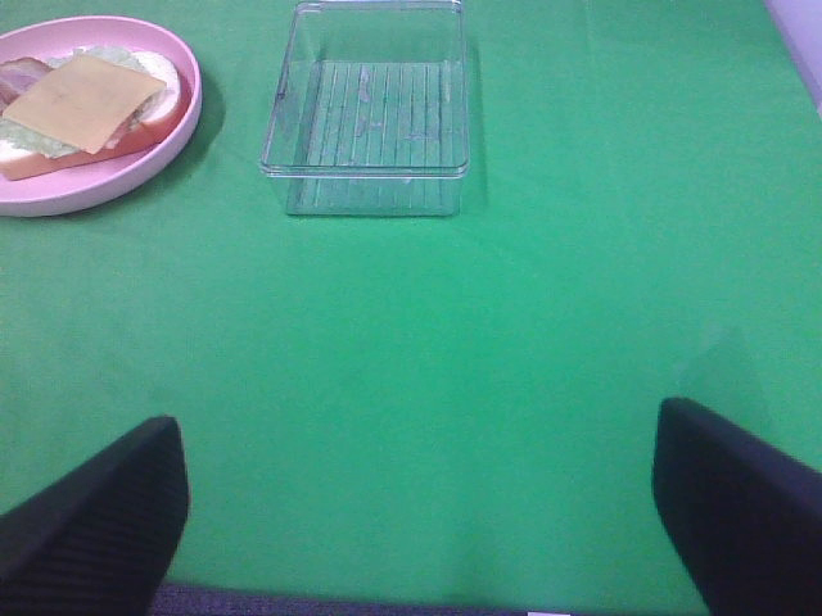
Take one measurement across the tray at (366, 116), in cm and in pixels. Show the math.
Actual span ≈ 15.1 cm
Edge pixels: (272, 107), (468, 107)
Apparent span = 468 - 272 = 196 px
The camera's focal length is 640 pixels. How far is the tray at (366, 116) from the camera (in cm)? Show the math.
Depth = focal length × actual span / apparent span = 640 × 15.1 / 196 = 49.3 cm
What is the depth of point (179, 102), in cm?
47.9
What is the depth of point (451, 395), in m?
0.363
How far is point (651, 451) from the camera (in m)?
0.343
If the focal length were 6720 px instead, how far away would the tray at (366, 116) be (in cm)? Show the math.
Depth = focal length × actual span / apparent span = 6720 × 15.1 / 196 = 517.7 cm
